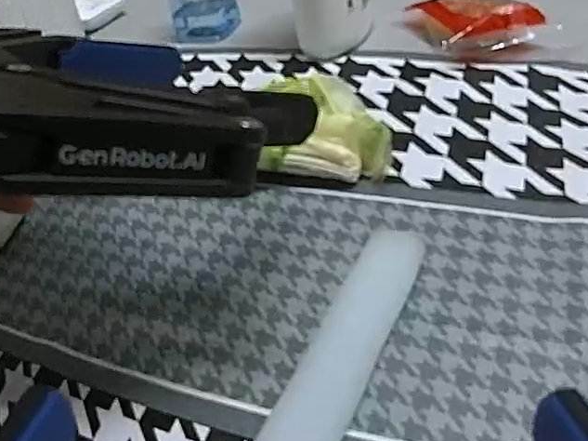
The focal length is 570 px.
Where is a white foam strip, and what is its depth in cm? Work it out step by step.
Position in the image: (333, 365)
Opposite edges: (301, 355), (367, 388)
Apparent size = sqrt((367 - 301)**2 + (388 - 355)**2) = 74 px
Real size ~ 2.3 cm
Depth = focal length * real size / apparent size = 570 * 2.3 / 74 = 17.7 cm
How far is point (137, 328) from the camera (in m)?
0.202
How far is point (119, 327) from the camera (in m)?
0.204
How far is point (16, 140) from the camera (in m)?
0.105
